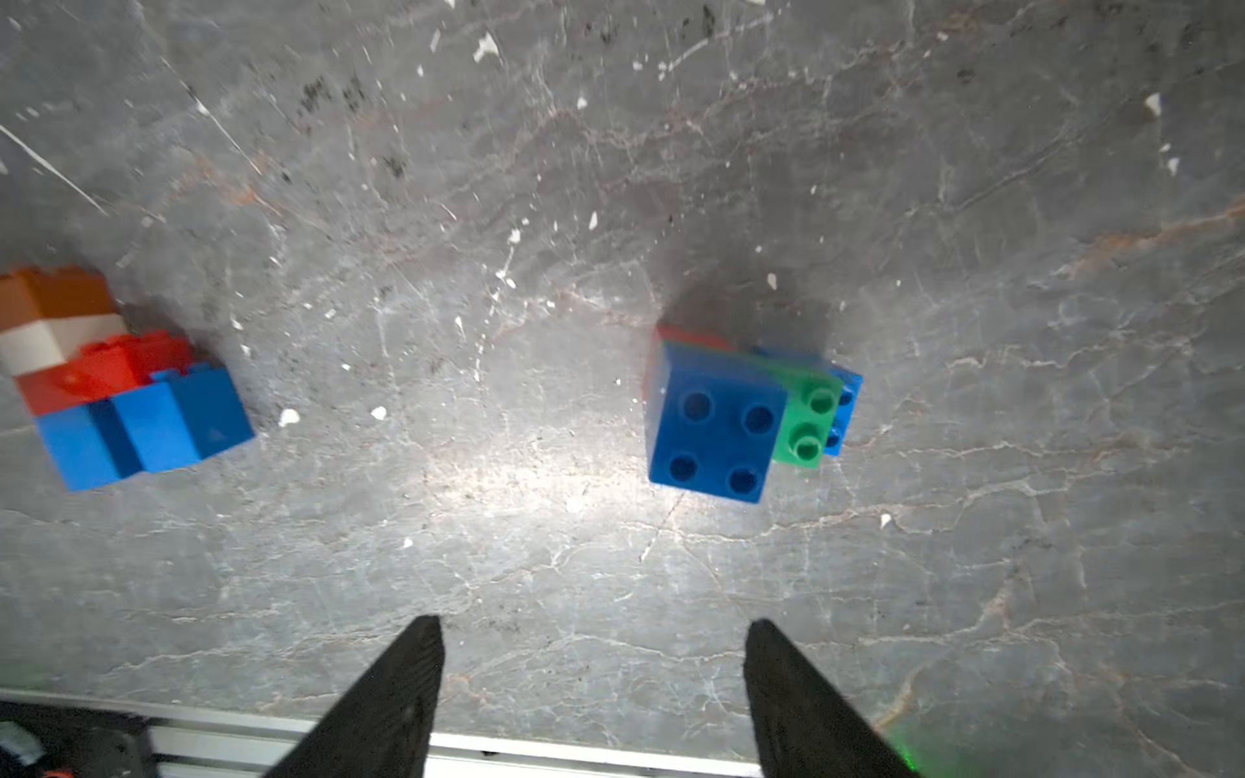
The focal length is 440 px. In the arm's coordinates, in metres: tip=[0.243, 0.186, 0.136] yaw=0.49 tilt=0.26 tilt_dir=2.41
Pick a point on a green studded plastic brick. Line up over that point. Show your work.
Green studded plastic brick: pixel (814, 390)
Going straight down, the gripper lands at: (626, 438)
Error right in the picture ≈ 0.067 m
Error up in the picture ≈ 0.037 m
Picture right, in the arm's axes = (cos(yaw), sin(yaw)) = (cos(0.49), sin(0.49)) = (0.882, 0.471)
Picture up, in the arm's axes = (-sin(yaw), cos(yaw)) = (-0.471, 0.882)
Move = error right · picture right + error up · picture up = 0.067 · (0.882, 0.471) + 0.037 · (-0.471, 0.882) = (0.042, 0.064) m
Goal = tip + move = (0.243, 0.186) + (0.042, 0.064) = (0.285, 0.250) m
Distance to move = √(0.042² + 0.064²) = 0.077 m
Lined up before moving (within 0.02 m)? 0.077 ≥ 0.02, so no
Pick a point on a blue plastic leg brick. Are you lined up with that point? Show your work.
Blue plastic leg brick: pixel (84, 433)
Going straight down, the gripper lands at: (626, 438)
Error right in the picture ≈ -0.265 m
Error up in the picture ≈ 0.003 m
Picture right, in the arm's axes = (cos(yaw), sin(yaw)) = (cos(0.49), sin(0.49)) = (0.882, 0.471)
Picture up, in the arm's axes = (-sin(yaw), cos(yaw)) = (-0.471, 0.882)
Move = error right · picture right + error up · picture up = -0.265 · (0.882, 0.471) + 0.003 · (-0.471, 0.882) = (-0.235, -0.122) m
Goal = tip + move = (0.243, 0.186) + (-0.235, -0.122) = (0.008, 0.064) m
Distance to move = √((-0.235)² + (-0.122)²) = 0.265 m
Lined up (within 0.02 m)? 0.265 ≥ 0.02, so no
